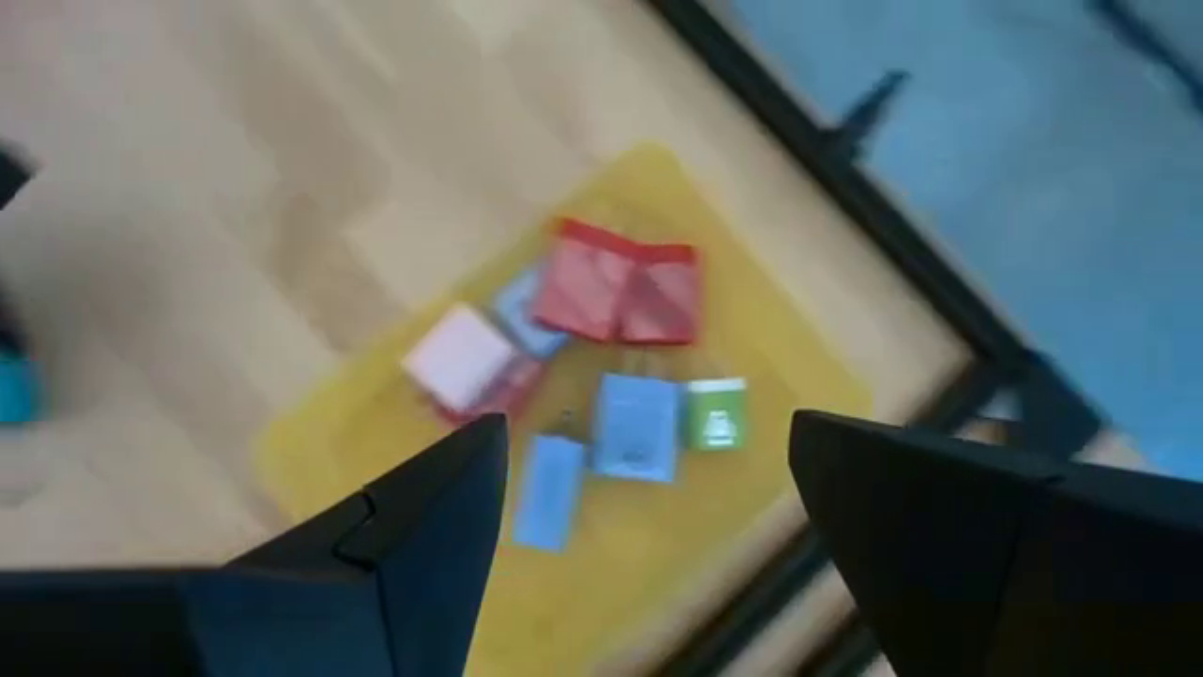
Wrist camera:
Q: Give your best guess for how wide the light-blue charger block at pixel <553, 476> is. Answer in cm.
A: Somewhere near 3.0 cm.
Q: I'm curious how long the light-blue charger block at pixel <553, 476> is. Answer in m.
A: That's around 0.057 m.
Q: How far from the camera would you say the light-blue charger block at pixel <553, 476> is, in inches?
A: 12.4 in from the camera.
